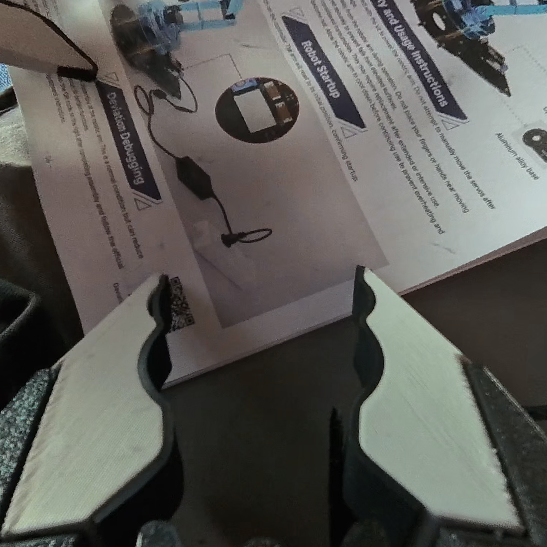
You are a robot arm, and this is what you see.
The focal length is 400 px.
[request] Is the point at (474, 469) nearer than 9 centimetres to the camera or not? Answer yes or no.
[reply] Yes.
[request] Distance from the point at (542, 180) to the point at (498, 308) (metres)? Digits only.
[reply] 0.054
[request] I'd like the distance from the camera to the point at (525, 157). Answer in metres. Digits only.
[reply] 0.167
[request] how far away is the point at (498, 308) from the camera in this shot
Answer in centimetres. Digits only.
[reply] 15.0
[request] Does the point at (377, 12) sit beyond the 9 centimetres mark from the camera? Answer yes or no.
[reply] Yes.
